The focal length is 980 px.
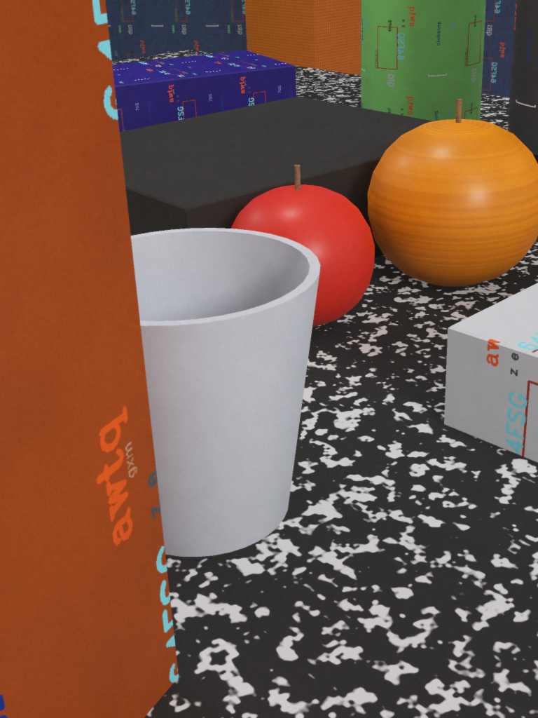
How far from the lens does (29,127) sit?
0.162 m

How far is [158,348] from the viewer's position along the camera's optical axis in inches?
9.63

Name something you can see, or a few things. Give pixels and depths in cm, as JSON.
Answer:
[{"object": "cup", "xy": [223, 378], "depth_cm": 25.2}]

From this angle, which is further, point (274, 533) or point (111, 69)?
point (274, 533)

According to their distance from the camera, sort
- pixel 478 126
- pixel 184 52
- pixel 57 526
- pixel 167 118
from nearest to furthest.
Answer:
pixel 57 526, pixel 478 126, pixel 167 118, pixel 184 52

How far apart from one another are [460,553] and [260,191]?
216 mm

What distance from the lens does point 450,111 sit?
0.702m

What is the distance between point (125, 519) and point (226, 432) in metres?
0.060

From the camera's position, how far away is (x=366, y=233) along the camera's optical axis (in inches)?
16.04

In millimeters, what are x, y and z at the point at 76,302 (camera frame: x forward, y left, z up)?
(180, 36, 10)

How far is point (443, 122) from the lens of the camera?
0.446 m

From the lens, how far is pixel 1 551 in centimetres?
17.4

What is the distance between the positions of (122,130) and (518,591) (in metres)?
0.474

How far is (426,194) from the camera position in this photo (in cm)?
42.5

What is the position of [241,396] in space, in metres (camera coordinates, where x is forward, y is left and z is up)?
(0.257, 0.007, -0.010)

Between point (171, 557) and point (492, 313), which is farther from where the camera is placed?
point (492, 313)

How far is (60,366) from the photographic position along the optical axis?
7.06 inches

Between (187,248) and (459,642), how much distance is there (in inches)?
5.66
